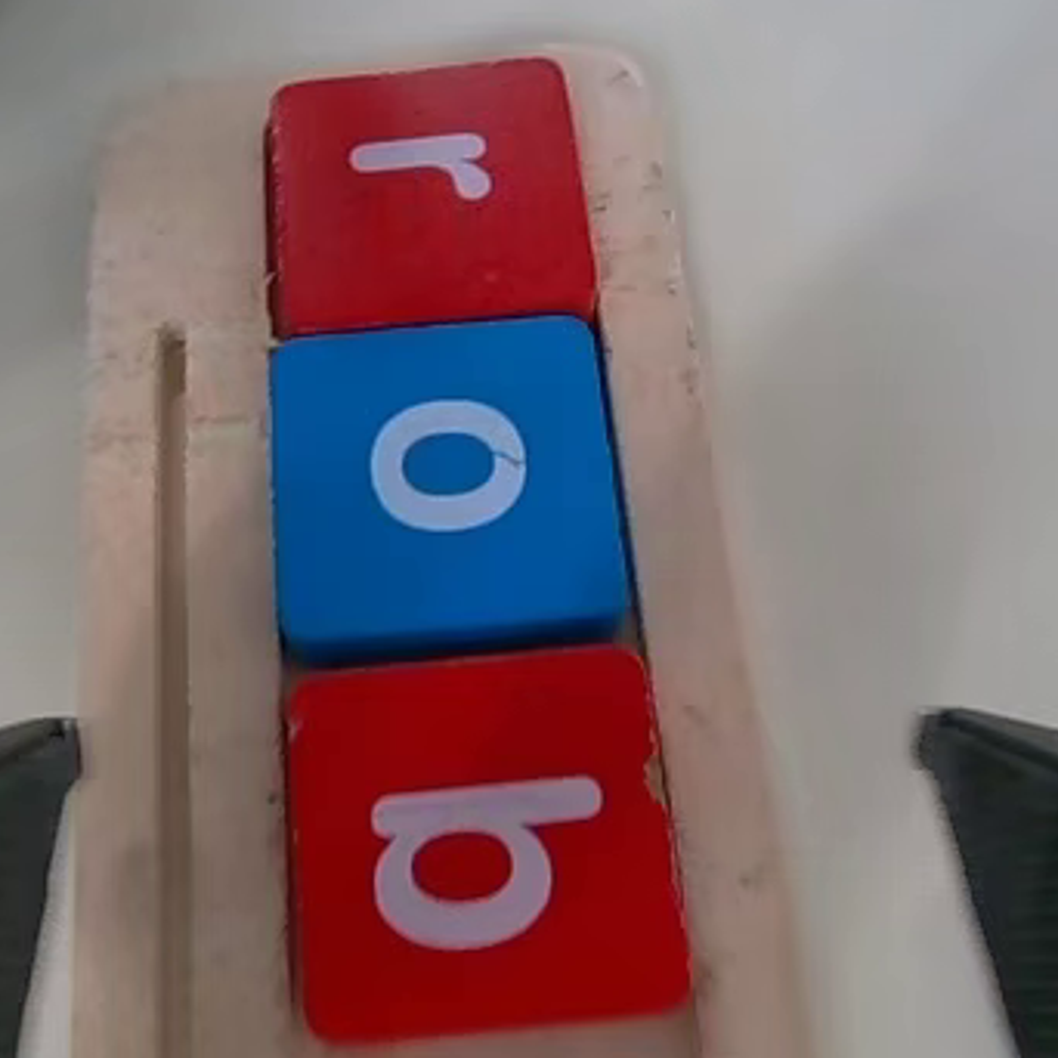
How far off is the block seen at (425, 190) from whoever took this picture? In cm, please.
~13 cm
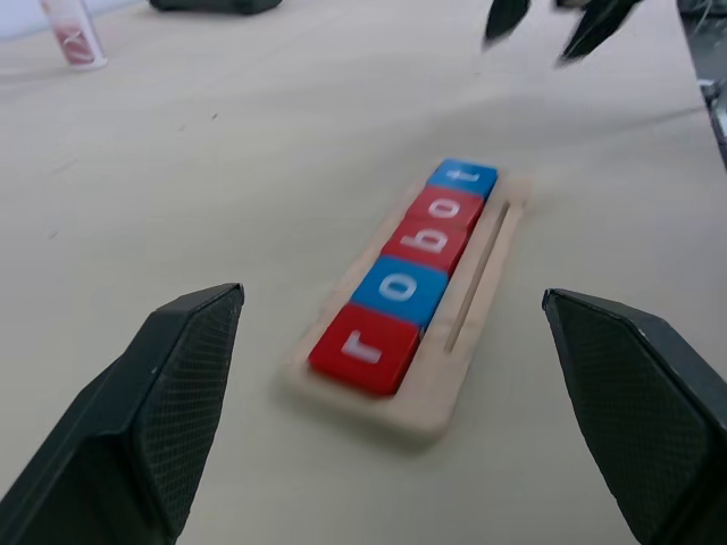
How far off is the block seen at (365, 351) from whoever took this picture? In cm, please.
~15 cm
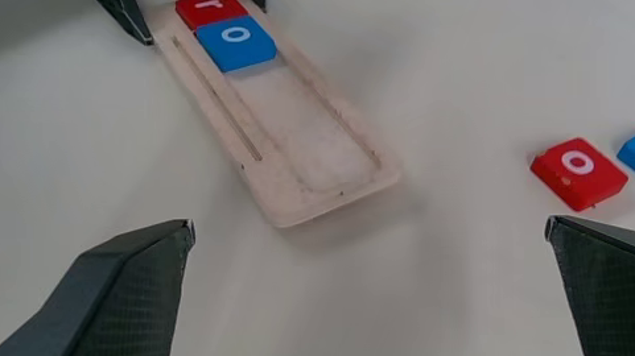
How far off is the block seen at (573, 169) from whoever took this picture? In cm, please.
~24 cm
